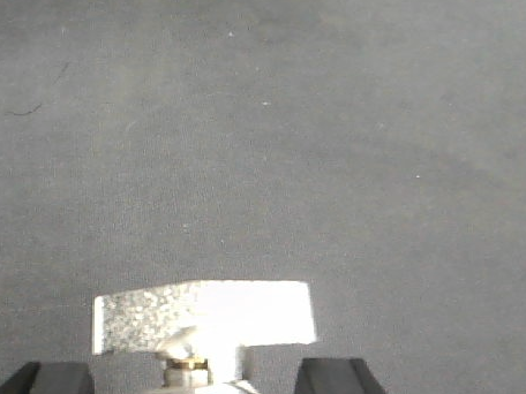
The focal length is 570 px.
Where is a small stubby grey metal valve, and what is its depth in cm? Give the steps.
Location: (200, 324)
Edge pixels: (197, 281), (209, 383)
Size in the image = √((209 − 197)² + (383 − 281)²) = 103 px
Physical size ≈ 2.1 cm
Distance = focal length × physical size / size in the image = 570 × 2.1 / 103 = 11.6 cm
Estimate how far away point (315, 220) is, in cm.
53.3
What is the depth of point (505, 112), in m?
0.602
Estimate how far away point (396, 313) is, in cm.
47.8
